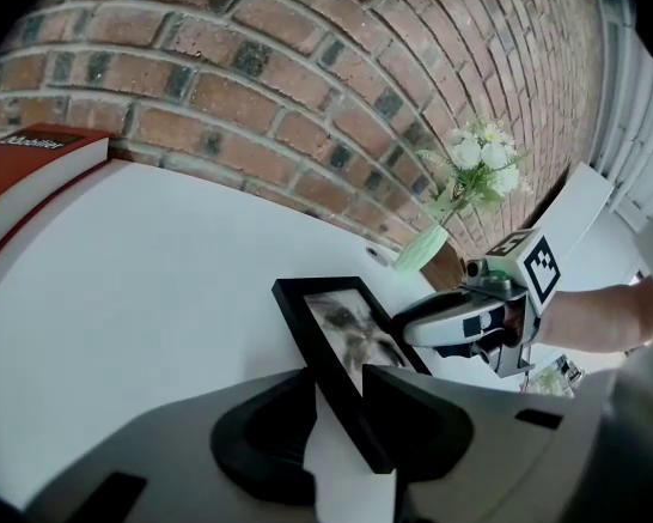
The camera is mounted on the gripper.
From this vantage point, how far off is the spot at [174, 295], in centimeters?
About 9.8 cm from the camera.
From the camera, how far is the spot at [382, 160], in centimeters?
About 29.2 cm from the camera.
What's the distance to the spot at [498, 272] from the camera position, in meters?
Looks like 0.152 m.
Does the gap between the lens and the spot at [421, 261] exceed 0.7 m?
Nope
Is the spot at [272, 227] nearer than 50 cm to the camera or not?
Yep
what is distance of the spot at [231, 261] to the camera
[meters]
Depth: 0.147 m.
